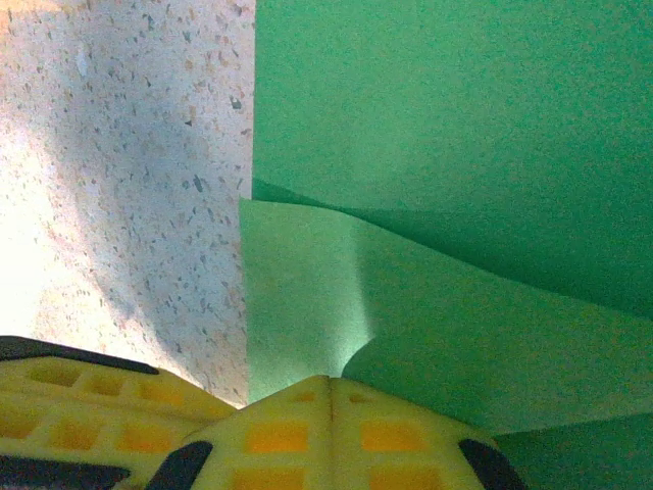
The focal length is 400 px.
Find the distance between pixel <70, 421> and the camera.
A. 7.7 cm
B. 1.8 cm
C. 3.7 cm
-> A
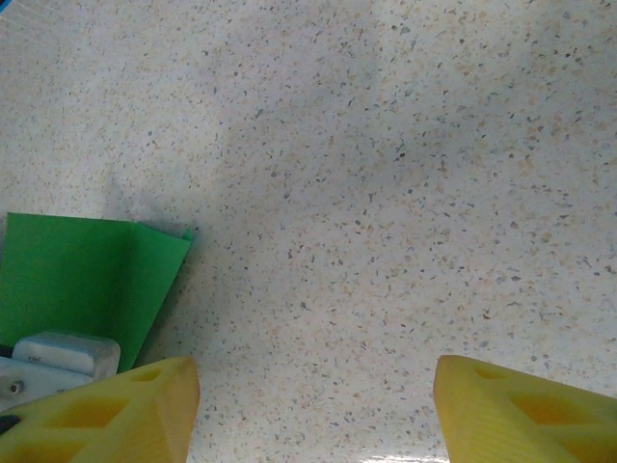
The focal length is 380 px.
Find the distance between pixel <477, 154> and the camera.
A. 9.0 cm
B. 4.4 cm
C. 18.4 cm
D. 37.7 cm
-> C
